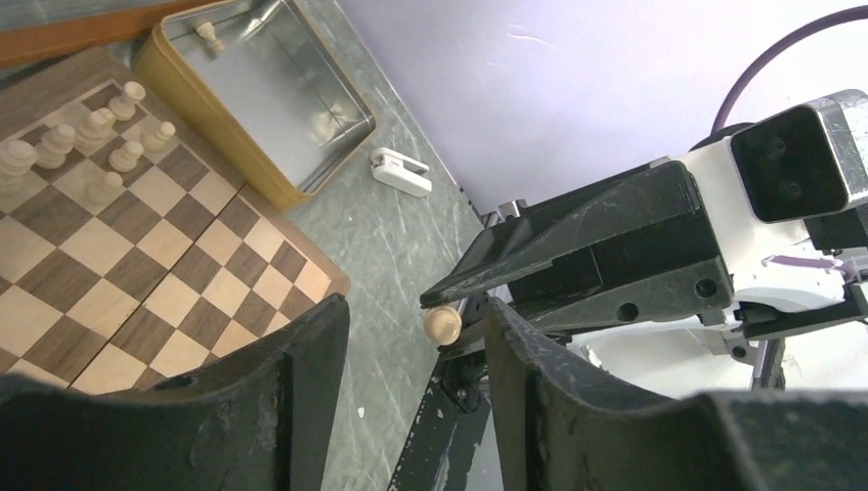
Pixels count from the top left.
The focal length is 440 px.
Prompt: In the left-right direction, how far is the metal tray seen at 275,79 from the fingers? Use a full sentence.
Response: The lateral move that lines the hand up with the metal tray is 6.8 in left.

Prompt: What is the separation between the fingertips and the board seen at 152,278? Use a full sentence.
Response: Measured from the fingertips, the board seen at 152,278 is 9.9 in away.

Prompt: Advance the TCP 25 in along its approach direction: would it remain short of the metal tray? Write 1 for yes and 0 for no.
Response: 0

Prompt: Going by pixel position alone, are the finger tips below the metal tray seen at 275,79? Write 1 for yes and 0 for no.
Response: 1.

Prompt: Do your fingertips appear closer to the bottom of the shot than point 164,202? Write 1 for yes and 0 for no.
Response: 1.

